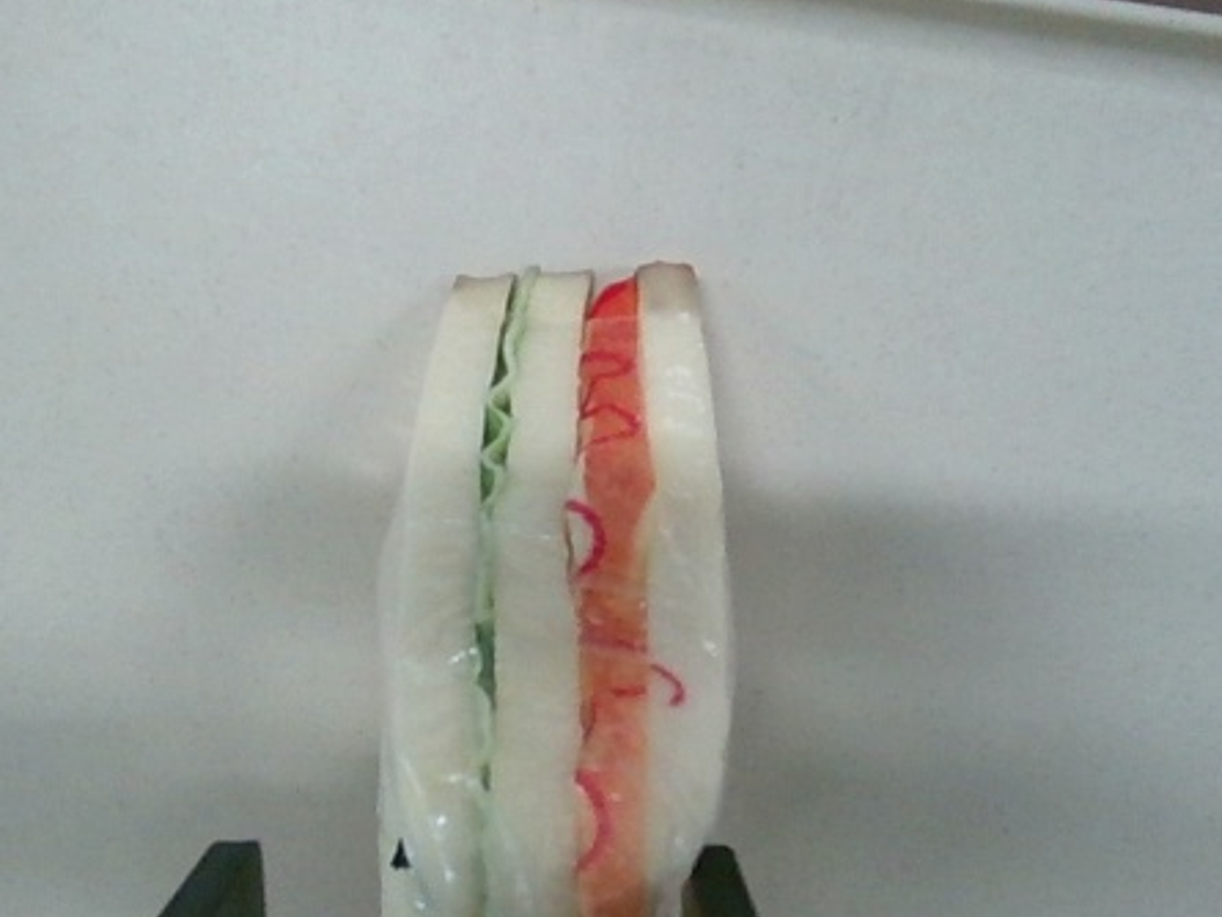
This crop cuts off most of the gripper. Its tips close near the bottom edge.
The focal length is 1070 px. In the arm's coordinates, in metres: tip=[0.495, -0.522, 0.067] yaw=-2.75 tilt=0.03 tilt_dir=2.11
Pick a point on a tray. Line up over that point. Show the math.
Tray: pixel (89, 185)
Going straight down, the gripper lands at: (477, 885)
Error right in the image ≈ -0.074 m
Error up in the image ≈ 0.111 m
Image right, in the arm's axes = (cos(yaw), sin(yaw)) = (cos(-2.75), sin(-2.75)) = (-0.924, -0.382)
Image up, in the arm's axes = (-sin(yaw), cos(yaw)) = (0.382, -0.924)
Move = error right × image right + error up × image up = -0.074 × (-0.924, -0.382) + 0.111 × (0.382, -0.924) = (0.111, -0.074) m
Target = tip + move = (0.495, -0.522) + (0.111, -0.074) = (0.606, -0.596) m
Distance to move = √(0.111² + (-0.074)²) = 0.133 m
Lined up to begin with (within 0.02 m)? 0.133 ≥ 0.02, so no
